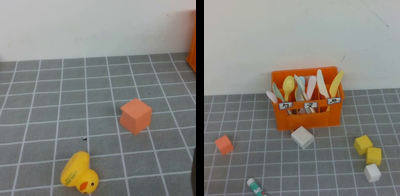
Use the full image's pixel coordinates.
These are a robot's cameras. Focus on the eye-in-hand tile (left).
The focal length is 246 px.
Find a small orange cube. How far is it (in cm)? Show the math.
Position in the image: (135, 115)
Edge pixels: (122, 106), (148, 126)
Size in pixels = √((148 − 122)² + (126 − 106)²) = 33 px
True size ≈ 5.5 cm
Depth = focal length × true size / size in pixels = 246 × 5.5 / 33 = 41.0 cm
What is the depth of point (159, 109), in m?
0.446
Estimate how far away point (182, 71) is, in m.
0.542
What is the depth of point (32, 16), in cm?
51.3
